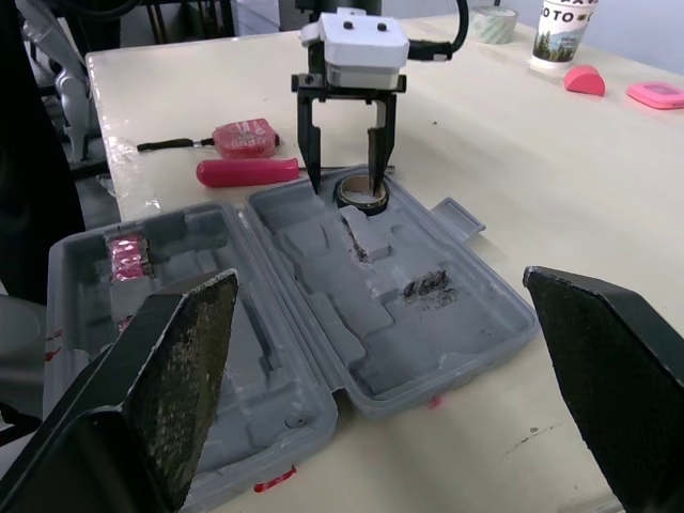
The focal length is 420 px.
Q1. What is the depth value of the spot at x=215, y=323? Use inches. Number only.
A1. 3.4

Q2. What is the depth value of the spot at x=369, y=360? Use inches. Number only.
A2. 8.8

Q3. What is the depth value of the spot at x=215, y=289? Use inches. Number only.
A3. 3.4

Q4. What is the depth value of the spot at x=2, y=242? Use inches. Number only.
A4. 30.4

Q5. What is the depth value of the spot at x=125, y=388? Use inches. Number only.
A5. 2.2

